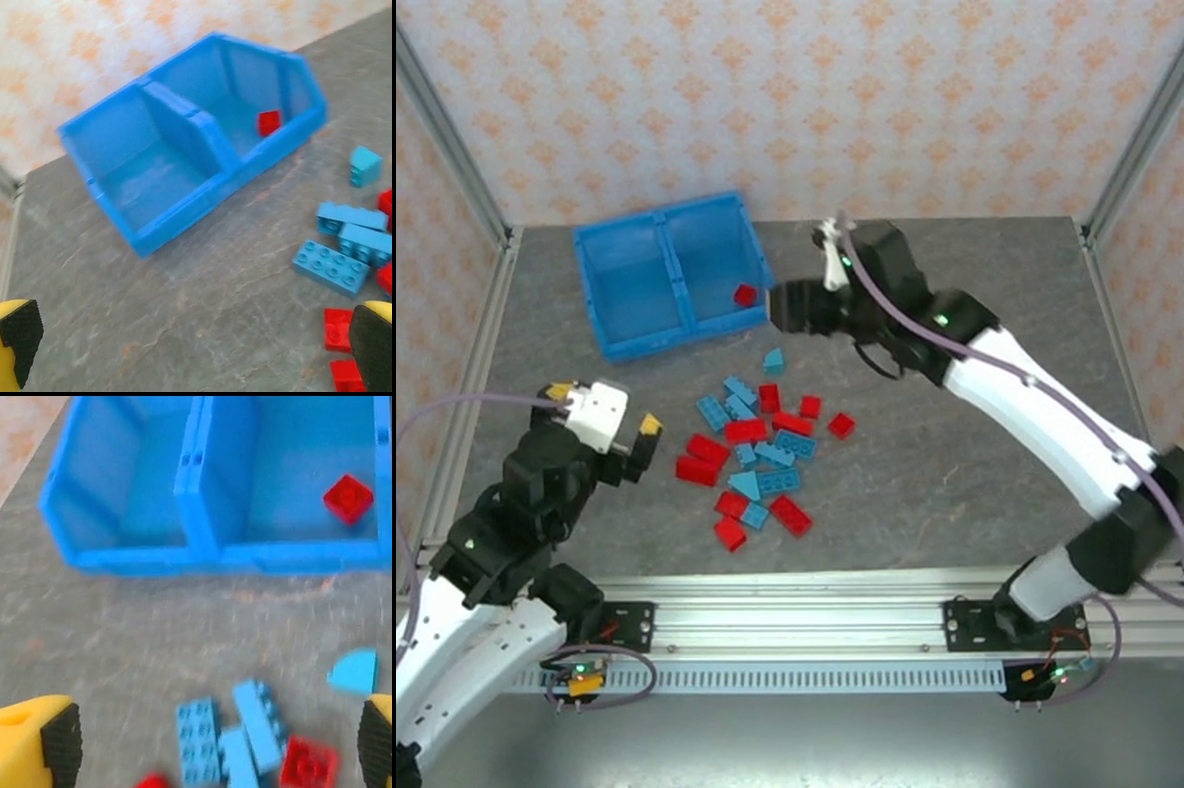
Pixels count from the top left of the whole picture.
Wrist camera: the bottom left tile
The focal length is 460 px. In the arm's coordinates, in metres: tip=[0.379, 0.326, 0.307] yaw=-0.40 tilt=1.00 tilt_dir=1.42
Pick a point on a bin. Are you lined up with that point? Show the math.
Bin: at (213, 551)
Going straight down, the gripper lands at: (367, 771)
Offset right in the image: about -0.094 m
Offset up in the image: about 0.166 m
Image right, in the arm's axes = (cos(yaw), sin(yaw)) = (cos(-0.40), sin(-0.40)) = (0.921, -0.389)
Image up, in the arm's axes = (-sin(yaw), cos(yaw)) = (0.389, 0.921)
Move = offset right * image right + offset up * image up = -0.094 * (0.921, -0.389) + 0.166 * (0.389, 0.921) = (-0.022, 0.189) m
New position = tip + move = (0.379, 0.326) + (-0.022, 0.189) = (0.357, 0.515) m
Distance to move = sqrt((-0.022)^2 + 0.189^2) = 0.190 m
Lined up (within 0.02 m)? 0.190 >= 0.02, so no
